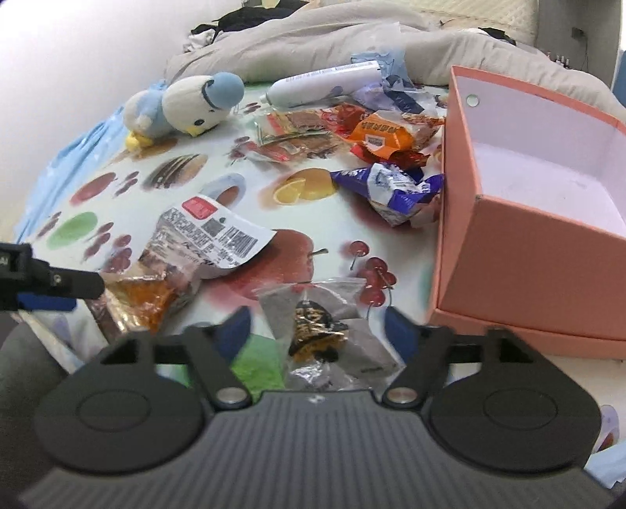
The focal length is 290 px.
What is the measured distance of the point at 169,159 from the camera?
1.413 feet

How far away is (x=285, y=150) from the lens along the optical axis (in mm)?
373

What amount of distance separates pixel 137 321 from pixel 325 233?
0.606 feet

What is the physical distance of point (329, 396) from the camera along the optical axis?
0.185 ft

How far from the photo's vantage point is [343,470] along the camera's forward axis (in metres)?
0.037

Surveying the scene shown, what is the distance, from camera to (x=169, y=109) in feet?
1.385

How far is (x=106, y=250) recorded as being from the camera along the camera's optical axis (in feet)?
0.917

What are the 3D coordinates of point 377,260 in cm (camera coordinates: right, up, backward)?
(5.2, -1.6, -24.7)

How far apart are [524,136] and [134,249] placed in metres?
0.553

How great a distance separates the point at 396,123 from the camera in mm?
317

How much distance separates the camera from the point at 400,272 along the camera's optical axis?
23.7 cm

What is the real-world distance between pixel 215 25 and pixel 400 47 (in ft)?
5.688

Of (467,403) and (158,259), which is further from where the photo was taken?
(158,259)

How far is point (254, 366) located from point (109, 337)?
4.64 inches

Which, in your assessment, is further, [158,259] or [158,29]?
[158,29]

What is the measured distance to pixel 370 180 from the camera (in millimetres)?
249

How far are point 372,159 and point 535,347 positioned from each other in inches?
10.70

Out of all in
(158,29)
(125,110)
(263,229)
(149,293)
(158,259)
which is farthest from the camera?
(158,29)

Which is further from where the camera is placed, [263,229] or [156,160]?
[156,160]

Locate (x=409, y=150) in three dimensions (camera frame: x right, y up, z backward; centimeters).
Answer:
(10.6, 10.6, -31.3)

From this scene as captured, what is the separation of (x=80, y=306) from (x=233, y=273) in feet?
0.587

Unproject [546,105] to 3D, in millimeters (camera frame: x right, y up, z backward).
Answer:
(336, 201, -291)

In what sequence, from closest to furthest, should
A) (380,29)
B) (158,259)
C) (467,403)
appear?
(467,403)
(158,259)
(380,29)
